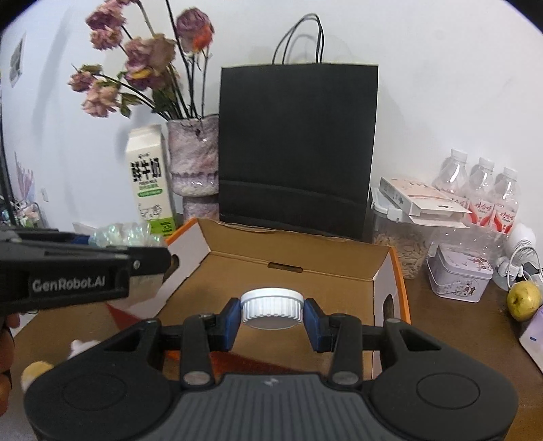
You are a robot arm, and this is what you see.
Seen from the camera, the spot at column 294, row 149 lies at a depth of 0.36 m.
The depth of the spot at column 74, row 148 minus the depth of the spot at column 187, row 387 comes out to 0.66 m.
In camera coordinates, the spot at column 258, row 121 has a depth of 0.36 m.
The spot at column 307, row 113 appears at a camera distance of 0.32 m.
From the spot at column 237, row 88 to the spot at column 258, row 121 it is 0.07 m.
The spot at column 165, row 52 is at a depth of 0.27 m.
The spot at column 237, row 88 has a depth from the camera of 0.34 m.
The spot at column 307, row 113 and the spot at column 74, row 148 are 0.94 m apart.
